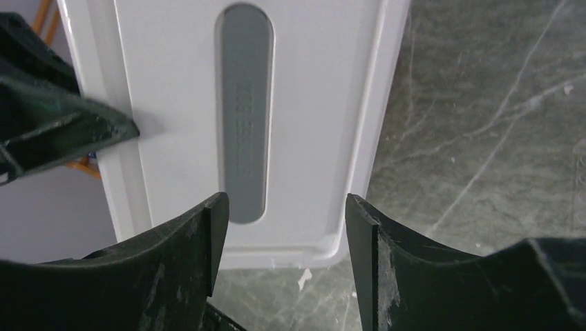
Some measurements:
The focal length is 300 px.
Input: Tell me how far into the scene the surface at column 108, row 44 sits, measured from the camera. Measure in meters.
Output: 0.180 meters.
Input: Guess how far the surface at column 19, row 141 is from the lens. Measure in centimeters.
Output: 19.0 centimeters.
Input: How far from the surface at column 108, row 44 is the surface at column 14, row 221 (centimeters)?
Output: 61.8 centimeters.
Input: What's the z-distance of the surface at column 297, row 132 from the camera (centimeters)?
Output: 22.5 centimeters.
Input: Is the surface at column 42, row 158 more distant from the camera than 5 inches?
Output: Yes.
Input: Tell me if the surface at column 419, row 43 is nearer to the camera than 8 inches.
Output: No.
